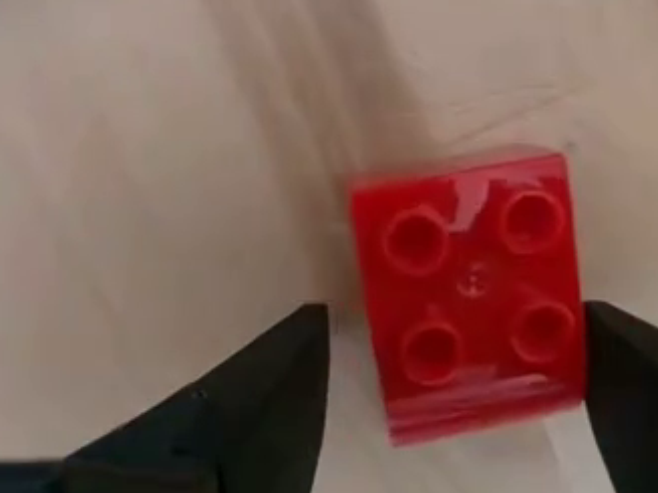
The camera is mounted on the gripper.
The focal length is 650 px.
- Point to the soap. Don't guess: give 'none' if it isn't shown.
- none
